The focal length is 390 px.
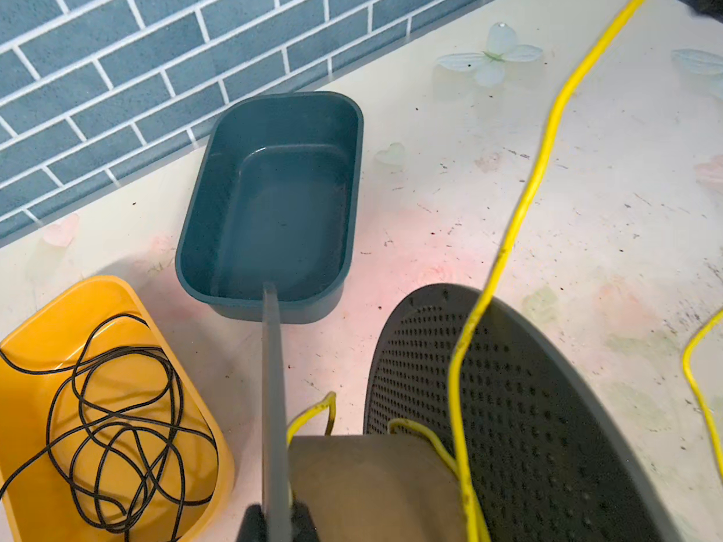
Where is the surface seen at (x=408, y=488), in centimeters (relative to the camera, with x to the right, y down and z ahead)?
(1.3, 6.4, 12.5)

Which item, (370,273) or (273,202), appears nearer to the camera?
(370,273)

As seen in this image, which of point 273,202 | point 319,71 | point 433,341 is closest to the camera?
point 433,341

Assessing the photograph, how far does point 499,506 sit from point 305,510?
55 mm

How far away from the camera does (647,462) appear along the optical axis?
33.4 centimetres

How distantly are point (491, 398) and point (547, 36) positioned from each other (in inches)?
22.28

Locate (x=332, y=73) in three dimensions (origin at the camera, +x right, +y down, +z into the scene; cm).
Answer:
(-4.9, -26.5, 58.7)

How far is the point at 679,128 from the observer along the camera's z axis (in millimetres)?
487

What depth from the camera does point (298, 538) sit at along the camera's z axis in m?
0.075

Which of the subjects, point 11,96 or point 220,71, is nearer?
point 11,96

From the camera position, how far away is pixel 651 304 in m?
0.394

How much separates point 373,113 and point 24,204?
0.478 m

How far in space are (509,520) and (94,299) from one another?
386 mm

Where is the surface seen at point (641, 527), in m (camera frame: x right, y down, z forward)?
(0.046, 0.041, 0.077)

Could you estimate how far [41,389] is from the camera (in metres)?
0.330

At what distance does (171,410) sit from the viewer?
33.4cm

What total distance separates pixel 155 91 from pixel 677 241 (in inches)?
22.09

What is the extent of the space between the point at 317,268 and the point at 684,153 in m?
0.371

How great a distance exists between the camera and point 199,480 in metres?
0.307

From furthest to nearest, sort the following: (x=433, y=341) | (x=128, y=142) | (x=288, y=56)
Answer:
(x=288, y=56), (x=128, y=142), (x=433, y=341)

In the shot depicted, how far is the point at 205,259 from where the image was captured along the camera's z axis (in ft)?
1.264

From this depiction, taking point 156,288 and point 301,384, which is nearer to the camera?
point 301,384

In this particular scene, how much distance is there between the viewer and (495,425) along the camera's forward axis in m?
0.116
